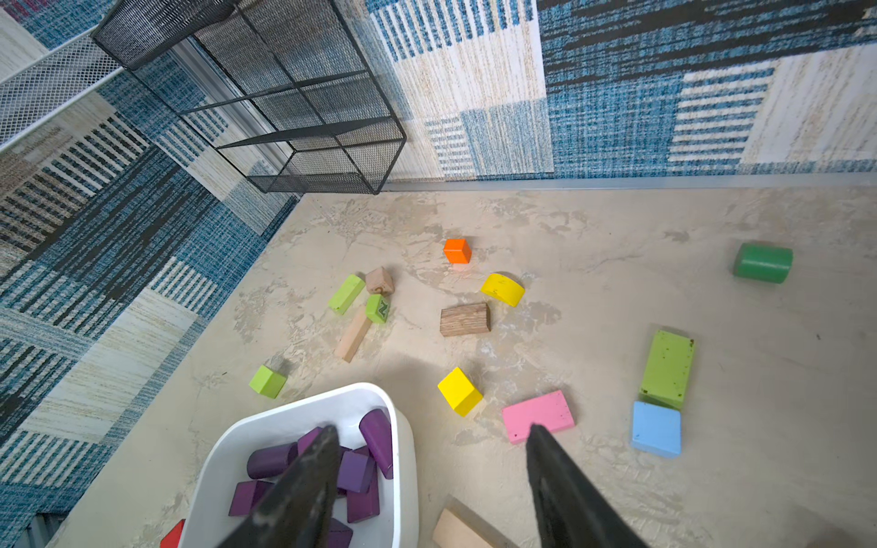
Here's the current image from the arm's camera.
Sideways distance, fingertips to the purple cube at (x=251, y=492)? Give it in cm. left 20.9
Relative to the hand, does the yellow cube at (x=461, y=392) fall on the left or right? right
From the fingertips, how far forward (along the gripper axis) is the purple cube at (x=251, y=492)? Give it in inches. 5.7
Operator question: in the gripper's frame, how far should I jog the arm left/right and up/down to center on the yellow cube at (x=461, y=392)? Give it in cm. right 2.6, down 15.5
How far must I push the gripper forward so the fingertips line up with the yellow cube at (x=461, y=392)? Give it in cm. 16.7
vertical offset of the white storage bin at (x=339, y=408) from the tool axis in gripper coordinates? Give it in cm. down 19.9
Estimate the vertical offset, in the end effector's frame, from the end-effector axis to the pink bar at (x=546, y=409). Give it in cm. down 14.9
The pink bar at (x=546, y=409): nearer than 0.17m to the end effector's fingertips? No.
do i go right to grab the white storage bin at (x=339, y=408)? No.
